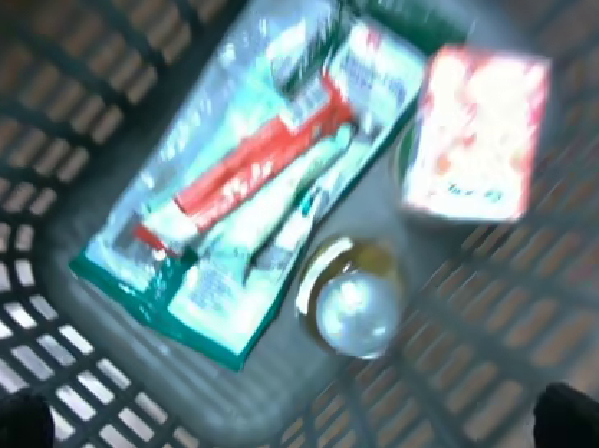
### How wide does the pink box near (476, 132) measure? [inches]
2.2 inches.

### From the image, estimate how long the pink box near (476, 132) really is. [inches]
3.2 inches.

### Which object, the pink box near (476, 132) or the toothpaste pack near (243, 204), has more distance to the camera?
The toothpaste pack.

